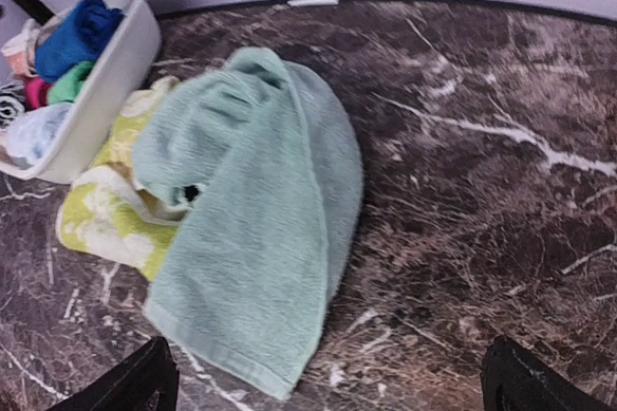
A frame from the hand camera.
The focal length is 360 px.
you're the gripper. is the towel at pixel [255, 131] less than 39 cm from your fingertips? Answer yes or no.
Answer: yes
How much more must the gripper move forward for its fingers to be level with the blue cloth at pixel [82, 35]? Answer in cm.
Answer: 26.7 cm
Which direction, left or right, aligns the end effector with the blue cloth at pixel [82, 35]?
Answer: left
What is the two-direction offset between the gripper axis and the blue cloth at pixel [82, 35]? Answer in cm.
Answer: left: 25.5 cm, then up: 9.4 cm
